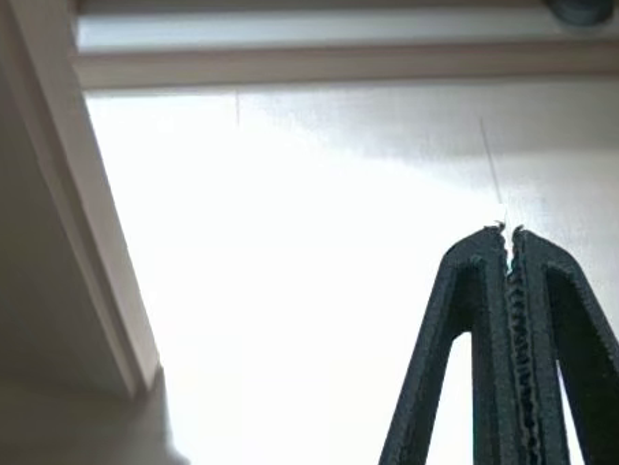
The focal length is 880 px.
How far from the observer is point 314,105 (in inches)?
42.55

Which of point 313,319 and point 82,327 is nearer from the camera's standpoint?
point 82,327

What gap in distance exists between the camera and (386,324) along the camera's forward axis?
0.926 metres

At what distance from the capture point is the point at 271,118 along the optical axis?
107.0cm

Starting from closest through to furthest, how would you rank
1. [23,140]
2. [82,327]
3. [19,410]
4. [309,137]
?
[23,140]
[82,327]
[19,410]
[309,137]

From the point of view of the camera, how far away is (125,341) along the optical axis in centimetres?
78.7

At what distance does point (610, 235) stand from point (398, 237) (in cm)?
24.5

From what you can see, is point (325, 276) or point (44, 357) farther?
point (325, 276)

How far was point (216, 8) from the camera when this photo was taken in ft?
3.684

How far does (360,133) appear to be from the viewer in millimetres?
1060

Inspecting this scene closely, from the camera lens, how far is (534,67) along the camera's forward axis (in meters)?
1.122

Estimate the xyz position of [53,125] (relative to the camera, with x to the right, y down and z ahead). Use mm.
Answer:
(-159, -66, 590)

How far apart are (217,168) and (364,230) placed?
0.598 feet

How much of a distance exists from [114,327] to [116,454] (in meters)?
0.151

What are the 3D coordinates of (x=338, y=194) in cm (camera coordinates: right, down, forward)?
(3.4, -4.0, 101.0)

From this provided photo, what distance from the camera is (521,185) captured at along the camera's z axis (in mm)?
1021

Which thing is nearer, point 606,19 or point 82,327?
point 82,327

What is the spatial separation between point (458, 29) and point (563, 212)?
0.868 ft

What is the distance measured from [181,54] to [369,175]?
270 mm

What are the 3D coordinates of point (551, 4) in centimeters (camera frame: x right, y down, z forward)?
(30.3, -28.3, 110.2)

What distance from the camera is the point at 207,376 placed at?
88.9cm

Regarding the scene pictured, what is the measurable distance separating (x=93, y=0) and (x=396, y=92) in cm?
38.2

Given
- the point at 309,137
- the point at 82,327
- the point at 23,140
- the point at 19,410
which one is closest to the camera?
the point at 23,140
